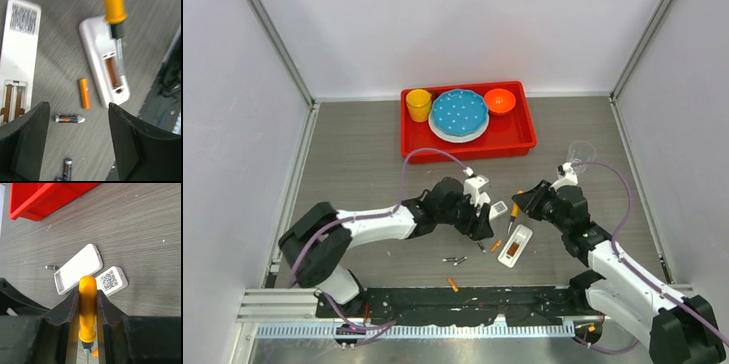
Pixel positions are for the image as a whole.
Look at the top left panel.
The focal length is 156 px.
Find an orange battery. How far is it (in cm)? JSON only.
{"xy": [84, 94], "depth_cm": 21.6}
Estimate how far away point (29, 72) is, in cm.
16.9
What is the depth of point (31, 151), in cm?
9.2
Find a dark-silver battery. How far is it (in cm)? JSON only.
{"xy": [69, 118], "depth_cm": 20.5}
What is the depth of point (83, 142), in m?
0.224
